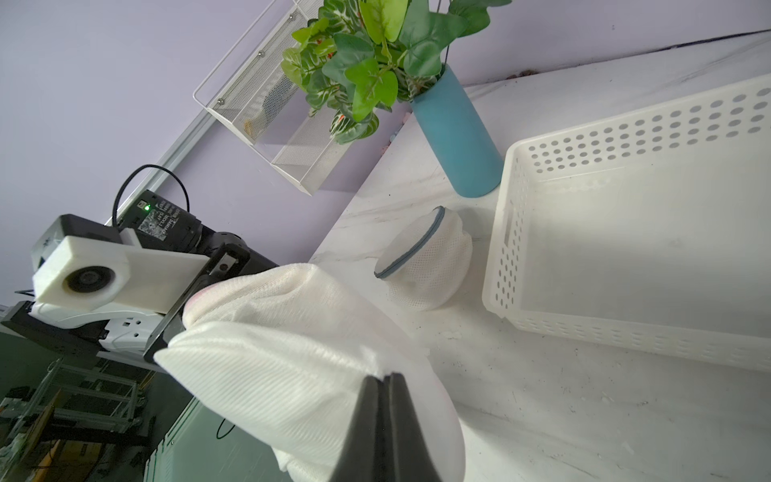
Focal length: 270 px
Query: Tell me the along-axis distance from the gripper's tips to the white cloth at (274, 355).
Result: The approach depth from the fingertips to the white cloth at (274, 355) is about 0.6 cm.
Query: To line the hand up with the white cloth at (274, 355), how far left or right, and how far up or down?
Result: Getting the TCP in line with the white cloth at (274, 355) takes 3.9 cm to the left and 0.8 cm up.
